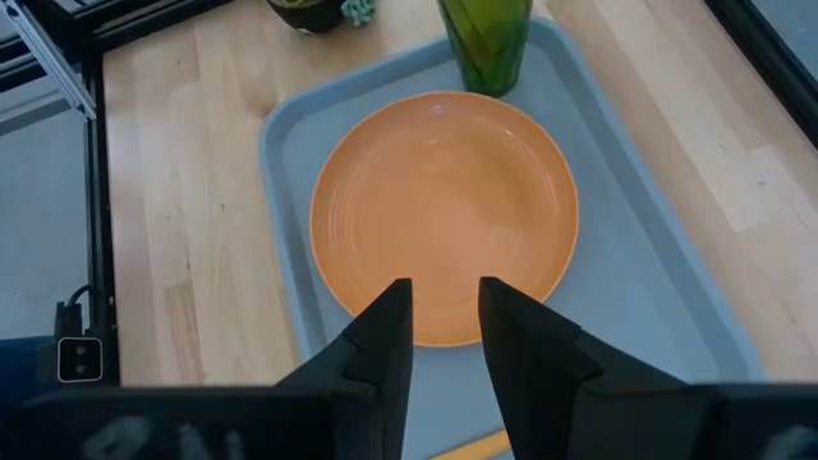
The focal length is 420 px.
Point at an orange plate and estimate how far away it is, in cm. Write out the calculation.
Pixel: (447, 206)
Edge pixels: (329, 288), (554, 145)
Apparent size = sqrt((554 - 329)^2 + (288 - 145)^2) = 267 px
Actual size ≈ 24.9 cm
Depth = focal length * actual size / apparent size = 420 * 24.9 / 267 = 39.2 cm
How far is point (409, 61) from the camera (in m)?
0.464
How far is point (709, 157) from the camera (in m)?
0.388
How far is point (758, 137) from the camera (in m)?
0.385
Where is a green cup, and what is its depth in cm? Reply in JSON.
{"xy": [487, 23], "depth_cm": 33.7}
